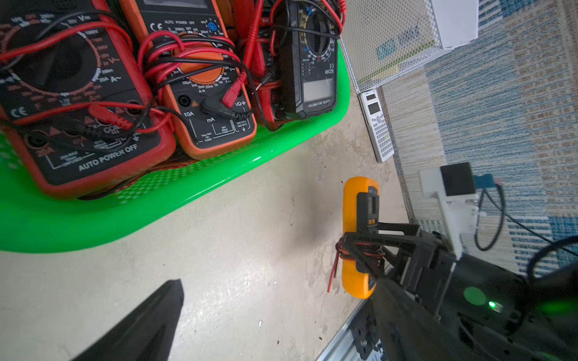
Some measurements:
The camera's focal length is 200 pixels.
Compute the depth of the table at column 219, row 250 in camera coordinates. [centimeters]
25.0
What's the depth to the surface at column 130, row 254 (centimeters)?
19.8
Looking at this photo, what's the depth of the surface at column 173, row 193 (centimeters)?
14.3
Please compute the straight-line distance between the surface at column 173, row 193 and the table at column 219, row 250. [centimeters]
13.0
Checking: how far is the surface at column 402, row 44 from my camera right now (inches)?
15.4
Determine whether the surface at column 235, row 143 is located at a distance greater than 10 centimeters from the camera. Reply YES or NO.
YES.
